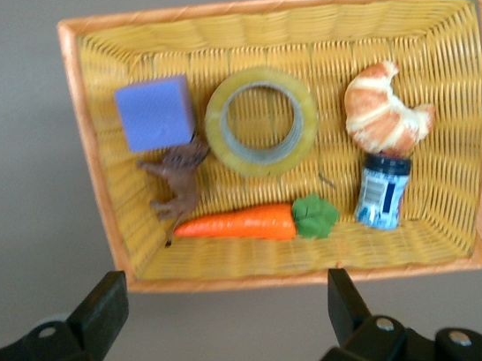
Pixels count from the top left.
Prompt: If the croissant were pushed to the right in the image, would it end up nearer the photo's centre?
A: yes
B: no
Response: B

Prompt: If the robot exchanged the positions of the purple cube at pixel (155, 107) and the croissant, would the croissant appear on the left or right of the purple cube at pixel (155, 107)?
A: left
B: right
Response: A

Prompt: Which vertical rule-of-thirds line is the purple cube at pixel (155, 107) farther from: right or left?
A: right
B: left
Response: A

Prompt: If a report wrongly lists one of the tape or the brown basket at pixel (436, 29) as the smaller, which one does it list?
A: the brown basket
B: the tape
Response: A

